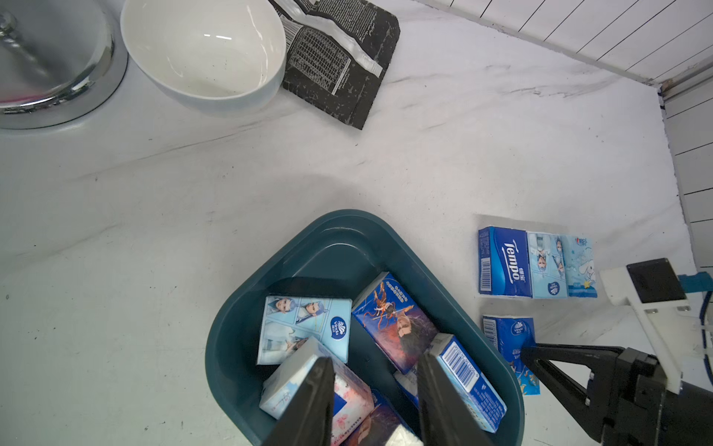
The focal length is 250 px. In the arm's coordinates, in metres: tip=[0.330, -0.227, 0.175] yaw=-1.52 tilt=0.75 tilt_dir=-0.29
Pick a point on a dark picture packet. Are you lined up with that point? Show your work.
Dark picture packet: pixel (393, 327)
Spot straight below the gripper: (324, 321)
Error right in the image: about 0.062 m
Error up in the image: about -0.007 m
Image right, in the arm's axes = (cos(yaw), sin(yaw)) = (cos(-1.52), sin(-1.52)) = (0.051, -0.999)
Image up, in the arm's axes = (-sin(yaw), cos(yaw)) = (0.999, 0.051)
Move = error right * image right + error up * image up = 0.062 * (0.051, -0.999) + (-0.007) * (0.999, 0.051) = (-0.004, -0.062) m
Goal = tip + move = (0.330, -0.227) + (-0.004, -0.062) = (0.326, -0.289) m
Length of the move = sqrt((-0.004)^2 + (-0.062)^2) = 0.062 m
Lined up (within 0.02 m)? 0.062 >= 0.02, so no
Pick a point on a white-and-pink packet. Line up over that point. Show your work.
White-and-pink packet: pixel (347, 389)
Spot straight below the gripper: (324, 321)
Error right in the image: about 0.017 m
Error up in the image: about -0.045 m
Image right, in the arm's axes = (cos(yaw), sin(yaw)) = (cos(-1.52), sin(-1.52)) = (0.051, -0.999)
Image up, in the arm's axes = (-sin(yaw), cos(yaw)) = (0.999, 0.051)
Move = error right * image right + error up * image up = 0.017 * (0.051, -0.999) + (-0.045) * (0.999, 0.051) = (-0.044, -0.019) m
Goal = tip + move = (0.330, -0.227) + (-0.044, -0.019) = (0.286, -0.246) m
Length of the move = sqrt((-0.044)^2 + (-0.019)^2) = 0.048 m
Lined up already (within 0.02 m)? 0.048 >= 0.02, so no
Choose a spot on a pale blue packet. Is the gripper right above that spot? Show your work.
Pale blue packet: pixel (304, 327)
Spot straight below the gripper: (324, 321)
Error right in the image: about -0.016 m
Error up in the image: about -0.004 m
Image right, in the arm's axes = (cos(yaw), sin(yaw)) = (cos(-1.52), sin(-1.52)) = (0.051, -0.999)
Image up, in the arm's axes = (-sin(yaw), cos(yaw)) = (0.999, 0.051)
Move = error right * image right + error up * image up = -0.016 * (0.051, -0.999) + (-0.004) * (0.999, 0.051) = (-0.005, 0.016) m
Goal = tip + move = (0.330, -0.227) + (-0.005, 0.016) = (0.325, -0.211) m
Length of the move = sqrt((-0.005)^2 + 0.016^2) = 0.017 m
Lined up (within 0.02 m)? 0.017 < 0.02, so yes
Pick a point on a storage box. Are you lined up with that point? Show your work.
Storage box: pixel (339, 247)
Spot straight below the gripper: (324, 321)
Error right in the image: about 0.016 m
Error up in the image: about 0.064 m
Image right, in the arm's axes = (cos(yaw), sin(yaw)) = (cos(-1.52), sin(-1.52)) = (0.051, -0.999)
Image up, in the arm's axes = (-sin(yaw), cos(yaw)) = (0.999, 0.051)
Move = error right * image right + error up * image up = 0.016 * (0.051, -0.999) + 0.064 * (0.999, 0.051) = (0.065, -0.013) m
Goal = tip + move = (0.330, -0.227) + (0.065, -0.013) = (0.395, -0.240) m
Length of the move = sqrt(0.065^2 + (-0.013)^2) = 0.066 m
Lined up (within 0.02 m)? 0.066 >= 0.02, so no
